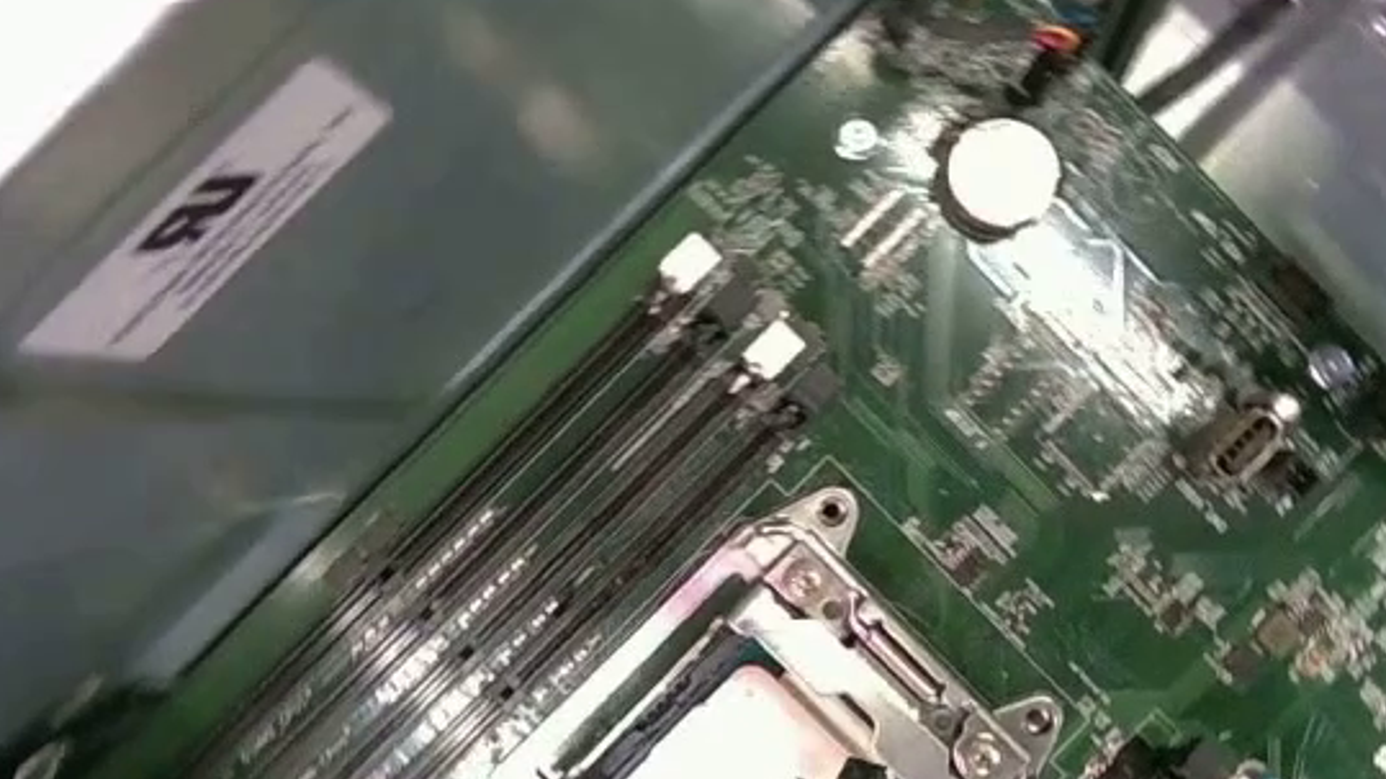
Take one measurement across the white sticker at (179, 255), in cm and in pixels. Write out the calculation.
Real size ≈ 3.1 cm
Opposite edges: (77, 357), (353, 84)
Size in pixels = √((353 - 77)² + (357 - 84)²) = 388 px
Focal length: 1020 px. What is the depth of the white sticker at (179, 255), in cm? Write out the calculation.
Depth = focal length · real size / size in pixels = 1020 · 3.1 / 388 = 8.1 cm
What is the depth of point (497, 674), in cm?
18.9
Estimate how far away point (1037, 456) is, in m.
0.194
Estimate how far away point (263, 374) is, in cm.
11.2
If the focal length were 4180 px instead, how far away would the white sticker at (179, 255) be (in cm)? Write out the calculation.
Depth = focal length · real size / size in pixels = 4180 · 3.1 / 388 = 33.4 cm
